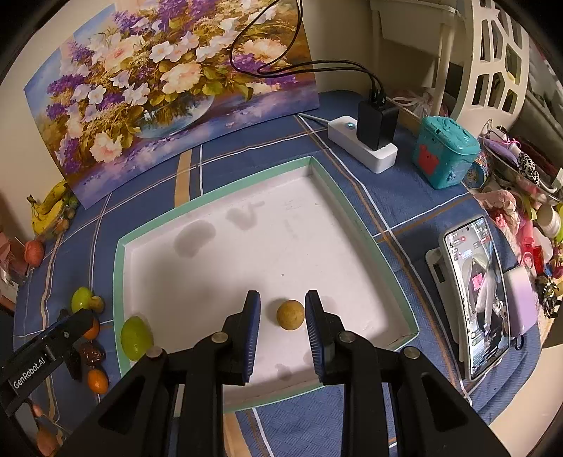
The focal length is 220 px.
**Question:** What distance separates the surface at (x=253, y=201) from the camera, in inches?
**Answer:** Somewhere near 10 in.

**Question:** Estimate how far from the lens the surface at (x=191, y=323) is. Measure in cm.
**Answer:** 20 cm, roughly.

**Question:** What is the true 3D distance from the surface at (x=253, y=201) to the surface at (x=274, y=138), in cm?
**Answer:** About 15 cm apart.

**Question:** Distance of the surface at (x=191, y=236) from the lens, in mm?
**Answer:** That's 255 mm.

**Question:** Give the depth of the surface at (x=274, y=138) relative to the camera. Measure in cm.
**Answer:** The surface at (x=274, y=138) sits about 34 cm away.

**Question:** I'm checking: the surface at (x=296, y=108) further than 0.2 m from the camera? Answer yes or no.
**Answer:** yes

